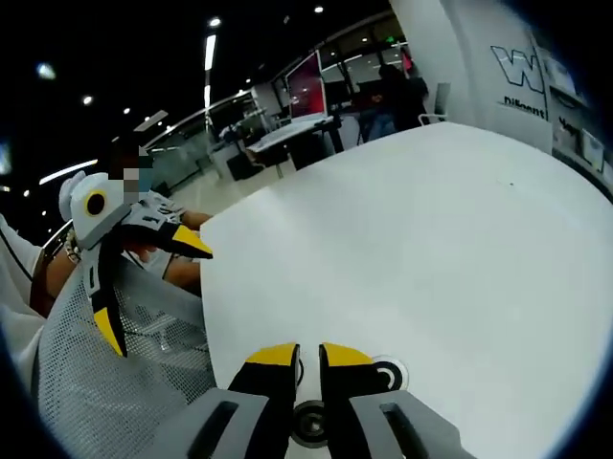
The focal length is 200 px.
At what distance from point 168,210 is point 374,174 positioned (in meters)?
0.751

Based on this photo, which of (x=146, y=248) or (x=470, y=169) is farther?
(x=470, y=169)

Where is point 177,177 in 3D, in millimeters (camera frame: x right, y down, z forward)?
(-3110, -1545, 3883)

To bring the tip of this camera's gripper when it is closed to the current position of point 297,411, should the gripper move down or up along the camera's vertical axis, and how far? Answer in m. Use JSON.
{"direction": "down", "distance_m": 0.067}

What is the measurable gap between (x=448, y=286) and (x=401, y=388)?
11.8cm

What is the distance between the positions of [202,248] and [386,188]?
0.315m

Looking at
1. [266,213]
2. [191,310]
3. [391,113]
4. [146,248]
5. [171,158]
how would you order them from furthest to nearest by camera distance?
[171,158] > [391,113] > [266,213] > [191,310] > [146,248]

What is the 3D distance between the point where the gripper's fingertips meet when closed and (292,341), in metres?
0.071

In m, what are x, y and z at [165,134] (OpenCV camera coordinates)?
(-3.319, -2.501, 3.291)

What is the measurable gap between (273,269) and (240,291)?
5.4cm

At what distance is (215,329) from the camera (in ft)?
0.712

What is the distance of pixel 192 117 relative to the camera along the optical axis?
3.352 m

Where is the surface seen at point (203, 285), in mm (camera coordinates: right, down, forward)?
(-169, 69, 288)

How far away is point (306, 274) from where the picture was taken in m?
0.246

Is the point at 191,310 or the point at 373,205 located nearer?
the point at 191,310

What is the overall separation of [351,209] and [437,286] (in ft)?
0.619

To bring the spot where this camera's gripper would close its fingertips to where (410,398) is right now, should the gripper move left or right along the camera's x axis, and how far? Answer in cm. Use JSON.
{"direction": "right", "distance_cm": 3.1}

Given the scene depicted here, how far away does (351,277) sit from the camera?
223 mm

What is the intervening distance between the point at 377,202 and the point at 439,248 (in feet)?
0.457

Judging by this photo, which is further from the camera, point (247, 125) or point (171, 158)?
point (171, 158)

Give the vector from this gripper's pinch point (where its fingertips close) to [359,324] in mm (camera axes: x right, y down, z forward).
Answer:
(44, 16, 51)

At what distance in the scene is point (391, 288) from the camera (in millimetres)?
195

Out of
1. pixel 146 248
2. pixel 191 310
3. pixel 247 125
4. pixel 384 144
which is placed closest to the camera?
pixel 146 248

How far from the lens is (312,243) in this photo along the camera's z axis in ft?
0.946

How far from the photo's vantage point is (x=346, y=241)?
10.65 inches

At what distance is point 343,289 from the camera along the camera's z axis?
0.214 m

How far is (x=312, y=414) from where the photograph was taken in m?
0.108
